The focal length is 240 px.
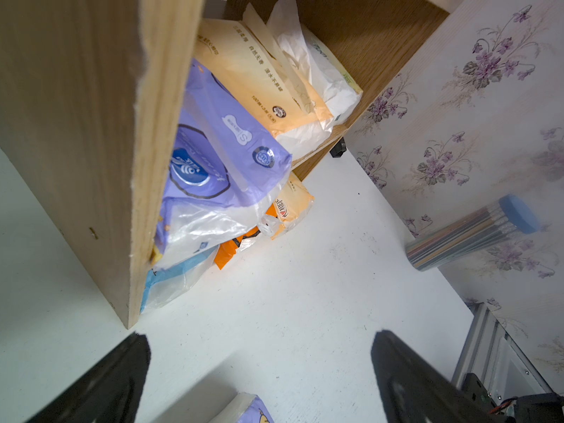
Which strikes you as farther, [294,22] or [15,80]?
[294,22]

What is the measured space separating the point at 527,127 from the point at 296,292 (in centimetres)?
55.9

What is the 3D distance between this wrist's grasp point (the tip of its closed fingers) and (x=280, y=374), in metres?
0.259

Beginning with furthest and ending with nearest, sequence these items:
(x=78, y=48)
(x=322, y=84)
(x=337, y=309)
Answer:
(x=337, y=309) → (x=322, y=84) → (x=78, y=48)

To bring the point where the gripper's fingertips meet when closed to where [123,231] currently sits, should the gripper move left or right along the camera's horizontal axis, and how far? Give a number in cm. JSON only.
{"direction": "left", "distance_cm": 5.4}

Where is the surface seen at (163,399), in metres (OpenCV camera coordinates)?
(-0.123, 0.182, 0.236)

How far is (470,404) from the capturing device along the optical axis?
0.065 metres

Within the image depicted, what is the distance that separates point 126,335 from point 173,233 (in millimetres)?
211

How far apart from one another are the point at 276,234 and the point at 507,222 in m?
0.396

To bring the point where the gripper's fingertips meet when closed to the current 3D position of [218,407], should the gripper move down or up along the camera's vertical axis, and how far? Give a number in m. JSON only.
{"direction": "down", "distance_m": 0.153}

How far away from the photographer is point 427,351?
18.18 inches

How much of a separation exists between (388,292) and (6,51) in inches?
21.73

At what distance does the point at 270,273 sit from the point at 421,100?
1.846 ft

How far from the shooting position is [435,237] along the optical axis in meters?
0.533

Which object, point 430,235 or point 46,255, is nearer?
point 46,255

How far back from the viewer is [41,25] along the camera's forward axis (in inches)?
2.09

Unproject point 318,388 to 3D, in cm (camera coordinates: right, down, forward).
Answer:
(4.7, 22.3, 32.5)

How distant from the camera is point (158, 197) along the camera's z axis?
7.8 cm

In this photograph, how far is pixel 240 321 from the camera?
313mm

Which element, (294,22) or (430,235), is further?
(430,235)

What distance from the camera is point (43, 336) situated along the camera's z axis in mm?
210

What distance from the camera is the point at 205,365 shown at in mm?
269

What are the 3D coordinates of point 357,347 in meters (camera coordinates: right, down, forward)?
(0.117, 0.201, 0.389)

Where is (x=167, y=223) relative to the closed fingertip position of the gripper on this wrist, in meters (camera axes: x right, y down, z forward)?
(-0.047, -0.044, 0.014)

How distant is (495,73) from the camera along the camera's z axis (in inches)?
20.60

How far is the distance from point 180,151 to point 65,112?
0.055 metres

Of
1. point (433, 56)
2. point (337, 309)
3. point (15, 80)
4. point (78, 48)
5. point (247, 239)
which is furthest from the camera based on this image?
point (433, 56)
